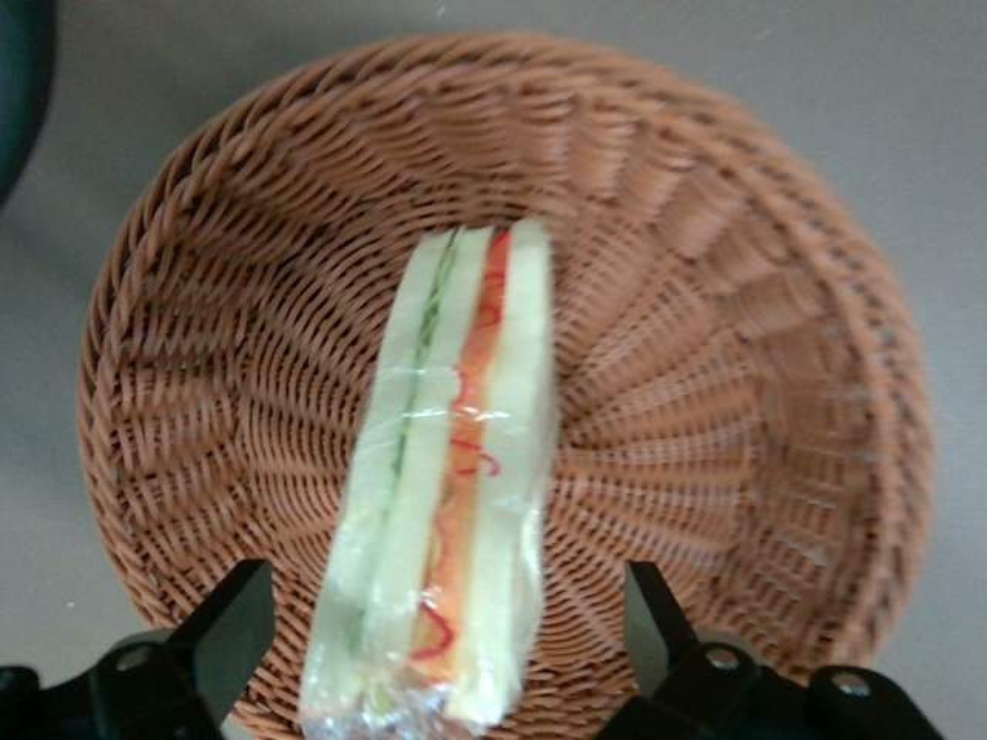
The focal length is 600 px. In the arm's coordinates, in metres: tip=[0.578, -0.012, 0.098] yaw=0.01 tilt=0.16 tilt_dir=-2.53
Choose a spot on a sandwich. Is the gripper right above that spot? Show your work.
Sandwich: at (457, 509)
Spot straight below the gripper: (453, 569)
Offset right in the image: about 0.003 m
Offset up in the image: about 0.019 m
Image right, in the arm's axes = (cos(yaw), sin(yaw)) = (cos(0.01), sin(0.01)) = (1.000, 0.010)
Image up, in the arm's axes = (-sin(yaw), cos(yaw)) = (-0.010, 1.000)
Move = offset right * image right + offset up * image up = 0.003 * (1.000, 0.010) + 0.019 * (-0.010, 1.000) = (0.003, 0.019) m
Goal = tip + move = (0.578, -0.012) + (0.003, 0.019) = (0.581, 0.007) m
Distance to move = sqrt(0.003^2 + 0.019^2) = 0.019 m
Lined up (within 0.02 m)? 0.019 < 0.02, so yes
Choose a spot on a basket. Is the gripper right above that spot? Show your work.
Basket: at (724, 401)
Spot straight below the gripper: (453, 569)
Offset right in the image: about 0.088 m
Offset up in the image: about 0.025 m
Image right, in the arm's axes = (cos(yaw), sin(yaw)) = (cos(0.01), sin(0.01)) = (1.000, 0.010)
Image up, in the arm's axes = (-sin(yaw), cos(yaw)) = (-0.010, 1.000)
Move = offset right * image right + offset up * image up = 0.088 * (1.000, 0.010) + 0.025 * (-0.010, 1.000) = (0.088, 0.026) m
Goal = tip + move = (0.578, -0.012) + (0.088, 0.026) = (0.666, 0.014) m
Distance to move = sqrt(0.088^2 + 0.026^2) = 0.092 m
Lined up (within 0.02 m)? 0.092 >= 0.02, so no
